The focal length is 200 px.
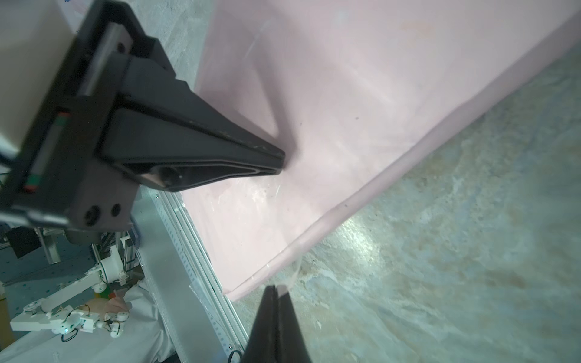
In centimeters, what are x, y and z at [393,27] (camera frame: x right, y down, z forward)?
(3.9, -4.7, 6.7)

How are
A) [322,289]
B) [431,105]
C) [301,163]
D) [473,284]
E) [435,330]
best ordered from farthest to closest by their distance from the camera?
[322,289]
[435,330]
[473,284]
[301,163]
[431,105]

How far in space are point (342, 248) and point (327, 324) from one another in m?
0.096

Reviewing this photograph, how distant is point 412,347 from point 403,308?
0.033 meters

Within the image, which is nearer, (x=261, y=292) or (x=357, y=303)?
(x=357, y=303)

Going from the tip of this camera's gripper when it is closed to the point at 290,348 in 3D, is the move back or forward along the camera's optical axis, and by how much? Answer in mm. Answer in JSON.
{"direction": "back", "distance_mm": 34}

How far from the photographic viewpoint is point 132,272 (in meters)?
0.958

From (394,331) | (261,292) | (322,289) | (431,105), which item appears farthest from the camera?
(261,292)

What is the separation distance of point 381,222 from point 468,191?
58 mm

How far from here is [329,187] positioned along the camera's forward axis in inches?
4.03

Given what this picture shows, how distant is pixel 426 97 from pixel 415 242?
0.124 metres

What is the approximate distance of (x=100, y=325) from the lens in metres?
0.667

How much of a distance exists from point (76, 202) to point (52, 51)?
2.25 inches

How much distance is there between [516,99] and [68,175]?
0.207 meters

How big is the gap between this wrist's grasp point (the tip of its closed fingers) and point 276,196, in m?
0.054

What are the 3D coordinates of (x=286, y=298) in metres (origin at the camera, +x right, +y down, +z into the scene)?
(0.004, 0.044, 0.083)

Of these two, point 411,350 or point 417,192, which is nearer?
point 417,192

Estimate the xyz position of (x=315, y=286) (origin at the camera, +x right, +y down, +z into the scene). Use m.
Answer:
(0.045, 0.110, 0.228)

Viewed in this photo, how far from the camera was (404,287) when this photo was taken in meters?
0.164

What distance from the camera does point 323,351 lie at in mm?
241

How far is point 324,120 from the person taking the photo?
9.4 cm

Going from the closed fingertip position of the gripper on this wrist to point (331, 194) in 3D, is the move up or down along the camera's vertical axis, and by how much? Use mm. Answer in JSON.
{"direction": "up", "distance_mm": 44}

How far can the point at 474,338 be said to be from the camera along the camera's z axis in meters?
0.140

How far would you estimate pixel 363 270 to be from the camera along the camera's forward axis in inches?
7.27

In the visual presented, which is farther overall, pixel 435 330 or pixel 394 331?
pixel 394 331

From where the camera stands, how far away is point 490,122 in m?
0.113

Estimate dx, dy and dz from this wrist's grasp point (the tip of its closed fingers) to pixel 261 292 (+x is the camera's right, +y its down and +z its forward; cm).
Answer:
(-2.0, 10.3, 20.6)
